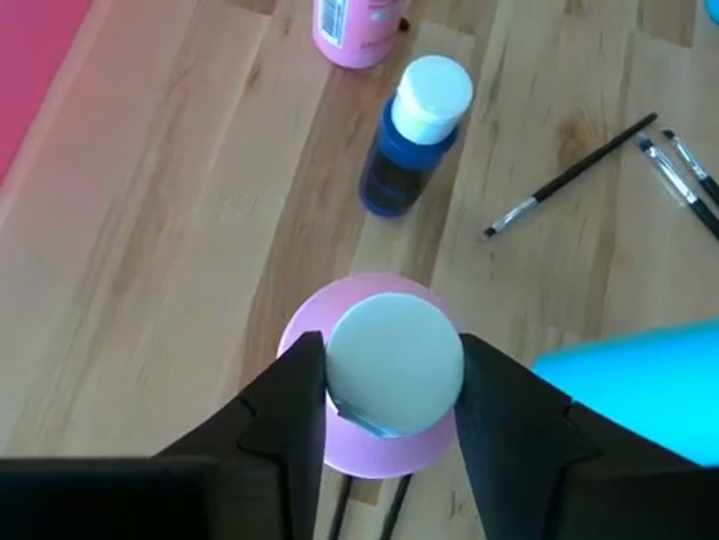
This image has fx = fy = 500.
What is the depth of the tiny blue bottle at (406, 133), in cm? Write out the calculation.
Physical span ≈ 3.0 cm
Edges: (379, 122), (448, 150)
Span in pixels = √((448 − 379)² + (150 − 122)²) = 74 px
Depth = focal length × physical span / span in pixels = 500 × 3.0 / 74 = 20.3 cm
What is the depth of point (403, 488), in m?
0.242
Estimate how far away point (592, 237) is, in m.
0.286
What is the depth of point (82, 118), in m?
0.271
